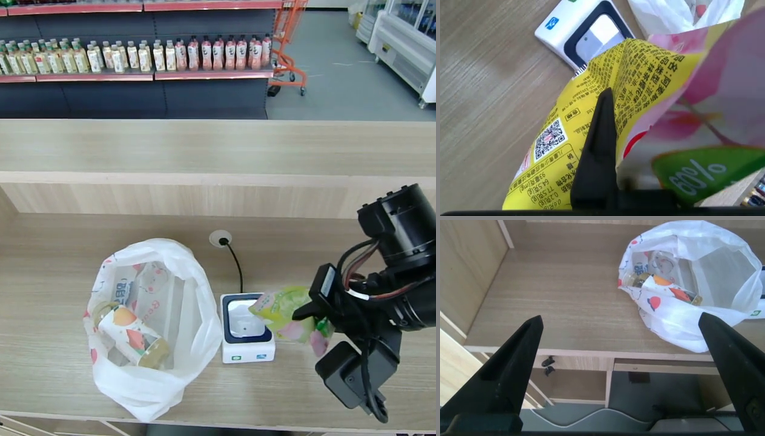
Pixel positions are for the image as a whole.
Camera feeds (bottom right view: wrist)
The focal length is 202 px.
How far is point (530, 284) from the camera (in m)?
0.511
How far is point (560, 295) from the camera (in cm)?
49.1
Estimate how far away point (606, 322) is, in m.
0.451
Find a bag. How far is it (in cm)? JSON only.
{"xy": [694, 277], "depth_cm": 50.9}
